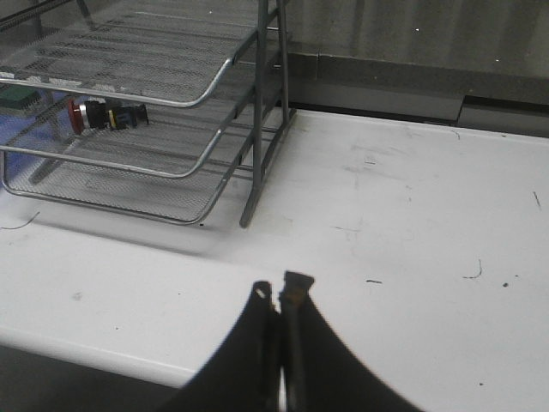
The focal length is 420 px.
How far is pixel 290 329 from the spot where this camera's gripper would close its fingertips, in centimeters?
3.0

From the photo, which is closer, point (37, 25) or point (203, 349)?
point (203, 349)

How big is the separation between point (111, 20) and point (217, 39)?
0.159 meters

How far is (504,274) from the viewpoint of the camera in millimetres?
435

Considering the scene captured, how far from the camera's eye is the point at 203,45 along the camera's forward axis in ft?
1.623

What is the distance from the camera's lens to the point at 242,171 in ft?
1.849

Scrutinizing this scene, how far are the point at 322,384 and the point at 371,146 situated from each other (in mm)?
578

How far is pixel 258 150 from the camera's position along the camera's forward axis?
49.3 cm

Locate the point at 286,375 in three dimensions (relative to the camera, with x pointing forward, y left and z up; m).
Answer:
(0.088, -0.003, -0.037)

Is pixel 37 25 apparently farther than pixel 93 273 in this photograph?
Yes

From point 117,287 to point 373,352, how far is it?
0.812ft

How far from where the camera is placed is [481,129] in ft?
2.160

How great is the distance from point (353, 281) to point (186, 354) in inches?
6.88

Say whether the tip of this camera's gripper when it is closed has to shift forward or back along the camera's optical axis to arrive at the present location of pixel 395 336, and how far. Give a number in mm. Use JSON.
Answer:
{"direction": "forward", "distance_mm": 260}

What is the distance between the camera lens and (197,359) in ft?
1.174

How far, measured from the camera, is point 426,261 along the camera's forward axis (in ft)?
1.465

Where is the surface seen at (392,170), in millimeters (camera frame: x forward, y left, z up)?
(575, -164, 35)

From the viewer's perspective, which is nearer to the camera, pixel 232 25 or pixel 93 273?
pixel 93 273

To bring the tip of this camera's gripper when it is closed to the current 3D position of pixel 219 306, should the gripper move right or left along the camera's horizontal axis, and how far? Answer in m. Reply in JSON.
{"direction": "left", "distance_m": 0.053}

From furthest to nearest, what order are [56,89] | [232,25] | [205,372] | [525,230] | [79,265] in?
[232,25], [525,230], [79,265], [56,89], [205,372]

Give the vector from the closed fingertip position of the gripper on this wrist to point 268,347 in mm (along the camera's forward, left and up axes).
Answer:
(-33, 4, 2)

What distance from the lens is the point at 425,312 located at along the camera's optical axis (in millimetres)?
396

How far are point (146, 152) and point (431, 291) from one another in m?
0.397

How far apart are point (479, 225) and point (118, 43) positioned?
47.0 centimetres

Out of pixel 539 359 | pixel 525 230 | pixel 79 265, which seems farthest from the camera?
pixel 525 230

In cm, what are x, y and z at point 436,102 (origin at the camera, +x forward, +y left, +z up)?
(64.6, -25.0, 14.2)

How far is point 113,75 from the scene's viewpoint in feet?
1.404
